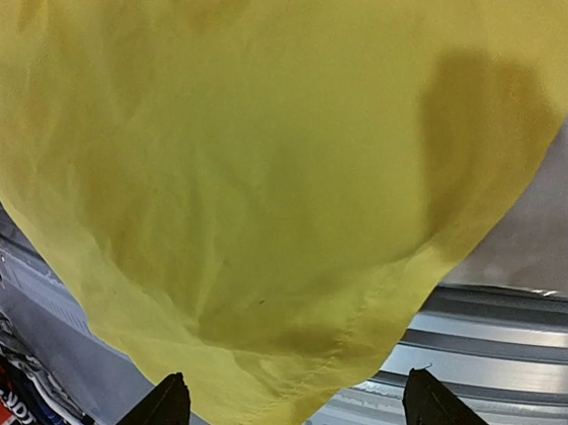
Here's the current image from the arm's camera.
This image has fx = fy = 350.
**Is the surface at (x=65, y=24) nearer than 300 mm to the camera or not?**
Yes.

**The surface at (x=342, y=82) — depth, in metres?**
0.092 m.

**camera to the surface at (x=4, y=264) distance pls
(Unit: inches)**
14.0 in.

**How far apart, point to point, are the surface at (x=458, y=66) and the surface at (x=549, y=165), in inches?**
1.5 in.

